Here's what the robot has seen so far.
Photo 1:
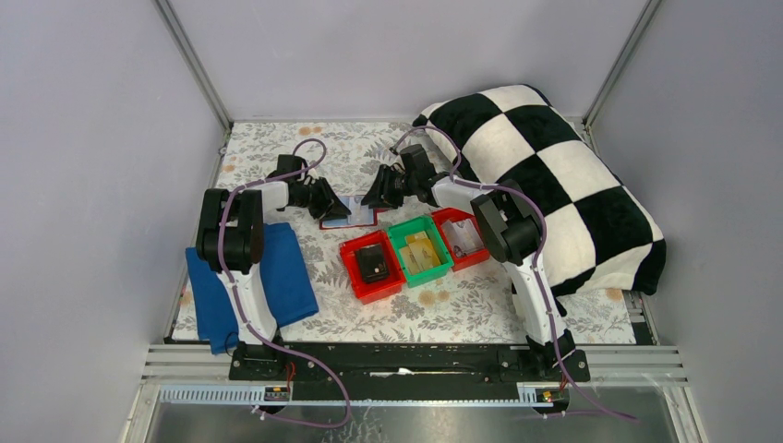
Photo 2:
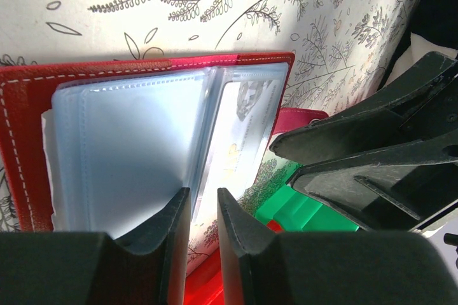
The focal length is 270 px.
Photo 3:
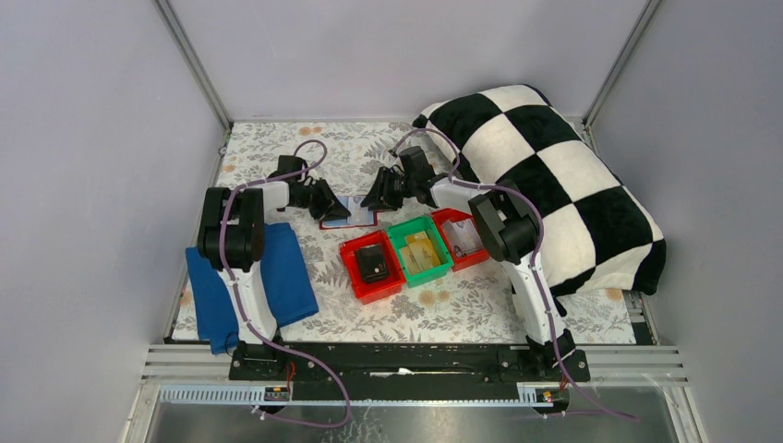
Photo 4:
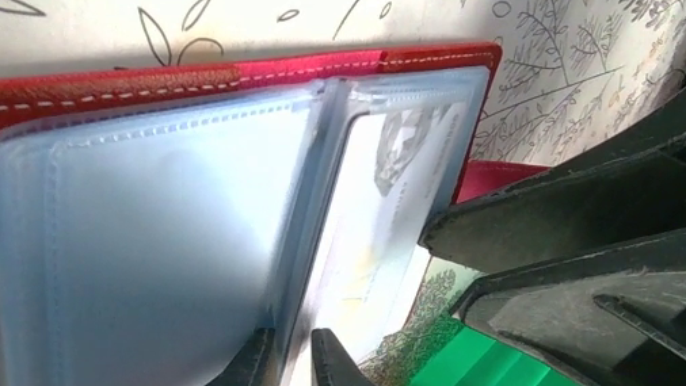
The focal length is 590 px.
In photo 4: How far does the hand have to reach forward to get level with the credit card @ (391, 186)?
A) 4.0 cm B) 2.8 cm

B) 2.8 cm

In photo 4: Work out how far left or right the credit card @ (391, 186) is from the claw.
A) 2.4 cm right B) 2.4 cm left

A) 2.4 cm right

